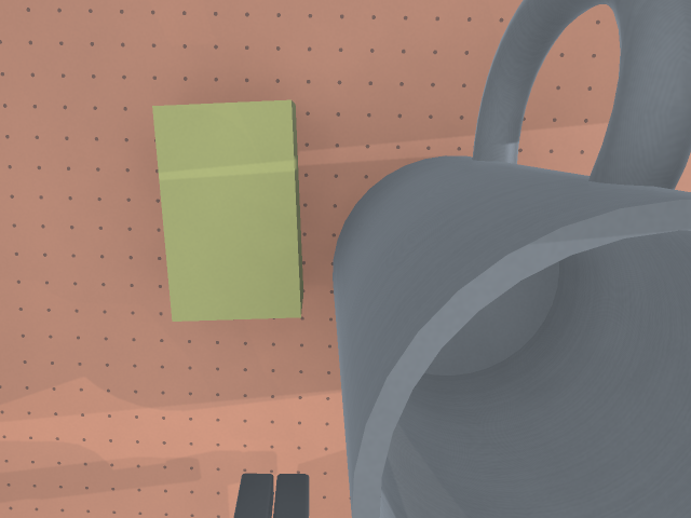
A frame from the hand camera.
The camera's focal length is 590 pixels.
Q: depth from camera for pixel (69, 336)
Reply in plain English.
A: 6.8 inches from the camera.
Q: depth of the block at (230, 209)
Reply in plain English.
A: 5.6 inches, roughly.
Q: How much distance separates the camera from the mug at (580, 339)? Reply in plain English.
A: Maybe 5.9 inches.
Q: From this vantage point, how far off is pixel (323, 291)? Reply in plain English.
A: That's 6.8 inches.
Q: Quick check: how far is the mug at (580, 339) from the block at (230, 209)? Reply in plain English.
A: approx 3.6 inches
Q: What's the distance between pixel (73, 270) and pixel (13, 498)? Reply in plain English.
A: About 3.1 inches.
